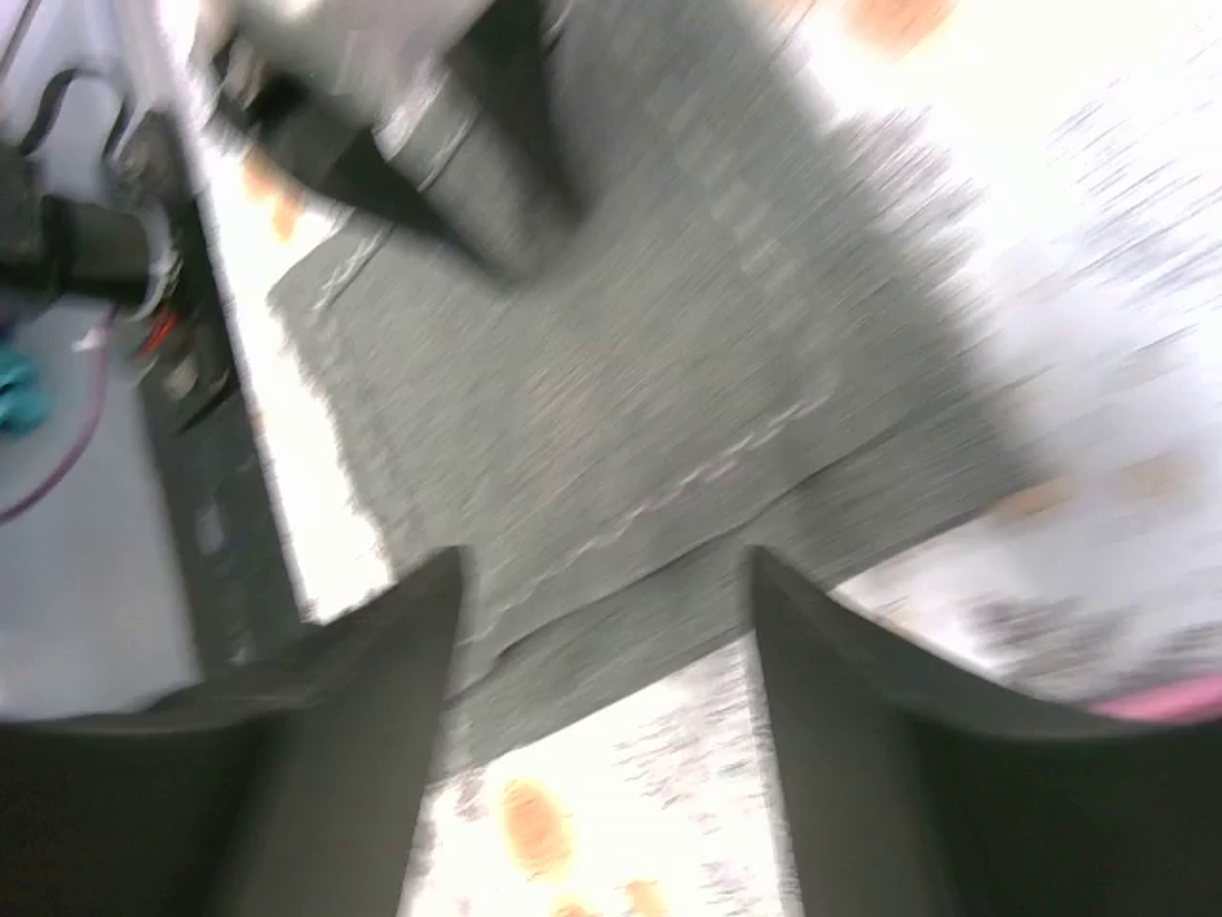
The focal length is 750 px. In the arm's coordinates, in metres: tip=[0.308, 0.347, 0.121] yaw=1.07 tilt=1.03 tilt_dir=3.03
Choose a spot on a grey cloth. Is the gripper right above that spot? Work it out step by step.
Grey cloth: pixel (732, 367)
Going straight down, the gripper lands at: (785, 539)
Offset right in the picture ~ -0.016 m
Offset up in the picture ~ 0.055 m
Picture right, in the arm's axes = (cos(yaw), sin(yaw)) = (cos(1.07), sin(1.07)) = (0.480, 0.877)
Picture up, in the arm's axes = (-sin(yaw), cos(yaw)) = (-0.877, 0.480)
Move = offset right * picture right + offset up * picture up = -0.016 * (0.480, 0.877) + 0.055 * (-0.877, 0.480) = (-0.056, 0.012) m
Target = tip + move = (0.308, 0.347) + (-0.056, 0.012) = (0.252, 0.359) m
Distance to move = sqrt((-0.056)**2 + 0.012**2) = 0.057 m
Lined up (within 0.02 m)? 0.057 >= 0.02, so no
